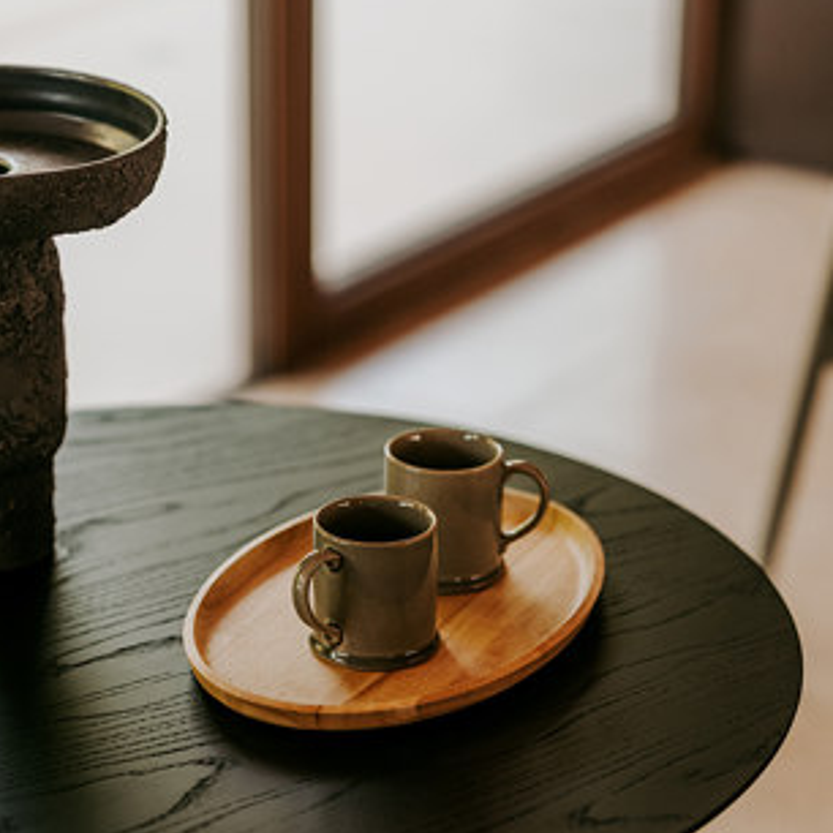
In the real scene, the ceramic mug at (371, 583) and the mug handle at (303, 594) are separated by 4 centimeters, point to point.
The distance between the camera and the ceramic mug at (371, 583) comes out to 191 centimeters.
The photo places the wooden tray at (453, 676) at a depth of 193 centimeters.
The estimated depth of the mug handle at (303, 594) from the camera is 192 centimeters.
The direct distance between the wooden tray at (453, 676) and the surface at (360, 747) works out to 8 centimeters.
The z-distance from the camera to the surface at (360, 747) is 188 centimeters.
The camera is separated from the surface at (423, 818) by 182 centimeters.
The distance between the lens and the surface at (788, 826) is 299 centimeters.
